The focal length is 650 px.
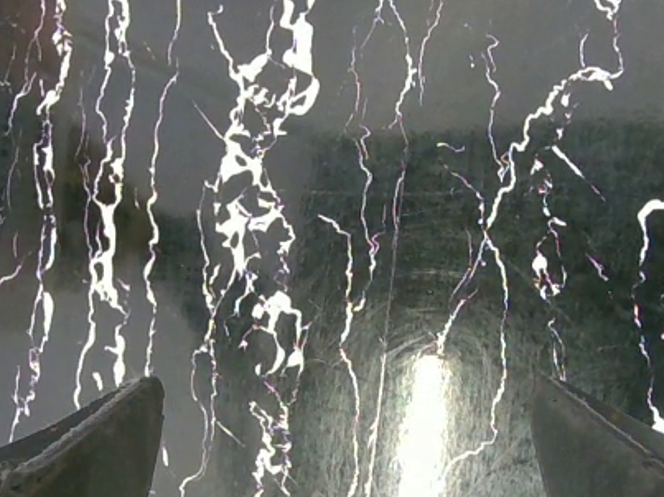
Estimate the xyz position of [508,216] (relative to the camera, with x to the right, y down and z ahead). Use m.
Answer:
(0.077, -0.014, 0.283)

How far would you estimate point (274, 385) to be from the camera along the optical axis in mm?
335

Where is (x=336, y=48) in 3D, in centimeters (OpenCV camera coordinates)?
(0.3, -9.9, 33.3)

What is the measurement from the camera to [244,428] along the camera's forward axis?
34.2cm

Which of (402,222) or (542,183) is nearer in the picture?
(542,183)

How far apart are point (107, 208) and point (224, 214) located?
0.091 metres

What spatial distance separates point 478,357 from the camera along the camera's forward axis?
0.929 feet

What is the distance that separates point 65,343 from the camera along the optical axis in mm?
416

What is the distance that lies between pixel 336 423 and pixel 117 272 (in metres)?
0.172

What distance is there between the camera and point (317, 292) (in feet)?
1.073

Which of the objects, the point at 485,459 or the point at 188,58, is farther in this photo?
the point at 188,58

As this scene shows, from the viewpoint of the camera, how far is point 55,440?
10.3cm

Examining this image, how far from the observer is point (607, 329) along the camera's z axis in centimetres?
25.8

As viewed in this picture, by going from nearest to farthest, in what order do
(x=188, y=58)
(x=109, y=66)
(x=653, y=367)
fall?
(x=653, y=367) < (x=188, y=58) < (x=109, y=66)

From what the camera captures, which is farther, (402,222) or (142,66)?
(142,66)

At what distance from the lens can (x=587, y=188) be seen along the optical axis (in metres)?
0.267

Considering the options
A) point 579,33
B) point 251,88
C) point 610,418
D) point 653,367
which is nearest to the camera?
point 610,418

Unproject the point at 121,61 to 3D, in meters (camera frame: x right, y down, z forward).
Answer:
(-0.128, -0.113, 0.408)

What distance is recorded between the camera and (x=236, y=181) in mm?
358

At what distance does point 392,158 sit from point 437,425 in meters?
0.127

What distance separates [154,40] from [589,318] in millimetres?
292

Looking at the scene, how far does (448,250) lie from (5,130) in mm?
334

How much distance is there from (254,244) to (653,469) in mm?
278
